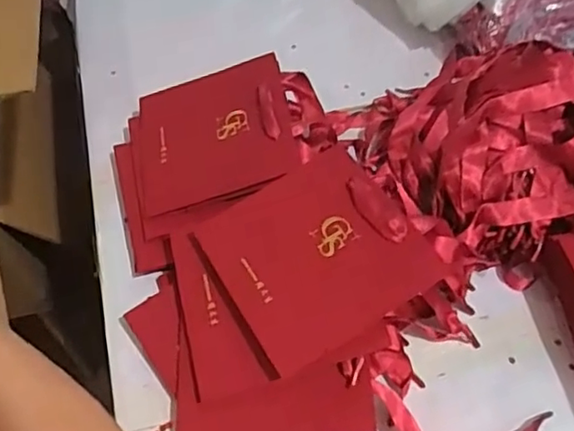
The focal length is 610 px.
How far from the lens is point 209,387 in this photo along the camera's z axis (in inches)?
17.17

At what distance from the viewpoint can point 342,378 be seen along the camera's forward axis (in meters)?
0.422

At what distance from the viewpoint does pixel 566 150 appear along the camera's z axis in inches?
19.14

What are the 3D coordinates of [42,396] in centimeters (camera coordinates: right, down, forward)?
(-12.6, 9.3, 31.1)

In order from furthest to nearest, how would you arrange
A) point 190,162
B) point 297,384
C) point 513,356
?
1. point 190,162
2. point 513,356
3. point 297,384

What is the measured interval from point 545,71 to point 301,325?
0.295 meters

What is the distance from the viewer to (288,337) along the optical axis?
42.1cm

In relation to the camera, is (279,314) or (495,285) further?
(495,285)

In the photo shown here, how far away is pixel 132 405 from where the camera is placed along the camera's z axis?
0.466 metres

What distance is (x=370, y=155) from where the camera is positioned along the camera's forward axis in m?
0.587

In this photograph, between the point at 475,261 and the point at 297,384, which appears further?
the point at 475,261

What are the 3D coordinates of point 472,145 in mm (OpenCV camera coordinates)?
(157, -59, 514)

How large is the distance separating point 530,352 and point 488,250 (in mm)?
89

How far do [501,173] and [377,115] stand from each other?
5.93 inches

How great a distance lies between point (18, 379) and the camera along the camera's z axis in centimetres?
30.7

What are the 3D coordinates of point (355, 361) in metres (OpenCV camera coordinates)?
(0.048, 0.102, 0.424)

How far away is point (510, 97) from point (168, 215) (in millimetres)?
299

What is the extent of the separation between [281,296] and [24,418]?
7.48 inches

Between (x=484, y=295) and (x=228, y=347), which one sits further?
(x=484, y=295)

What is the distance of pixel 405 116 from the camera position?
564 millimetres

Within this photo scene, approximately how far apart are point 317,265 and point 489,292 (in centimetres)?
16.4

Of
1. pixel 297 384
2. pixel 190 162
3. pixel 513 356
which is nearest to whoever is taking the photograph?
pixel 297 384

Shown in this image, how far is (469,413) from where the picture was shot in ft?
1.485
